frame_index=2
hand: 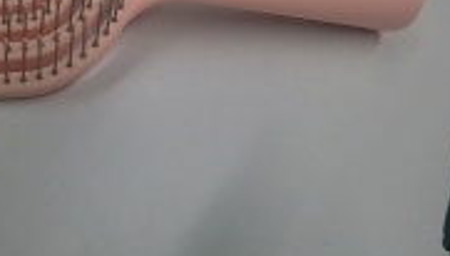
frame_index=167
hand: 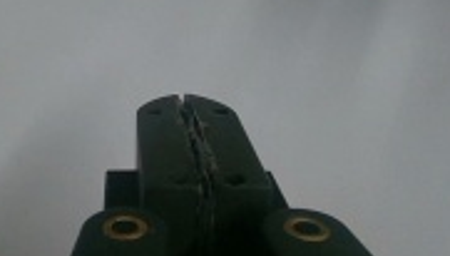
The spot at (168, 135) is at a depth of 9 centimeters.
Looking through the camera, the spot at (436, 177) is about 19 centimeters away.
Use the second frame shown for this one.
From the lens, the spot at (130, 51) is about 17 centimeters away.
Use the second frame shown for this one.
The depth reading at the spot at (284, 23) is 20 centimeters.
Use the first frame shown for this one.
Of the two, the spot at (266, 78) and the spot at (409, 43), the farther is the spot at (409, 43).
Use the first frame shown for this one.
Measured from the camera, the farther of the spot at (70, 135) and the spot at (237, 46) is the spot at (237, 46).
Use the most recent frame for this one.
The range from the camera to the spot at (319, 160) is 18 centimeters.
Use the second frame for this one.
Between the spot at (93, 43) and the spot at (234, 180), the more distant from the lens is the spot at (93, 43).
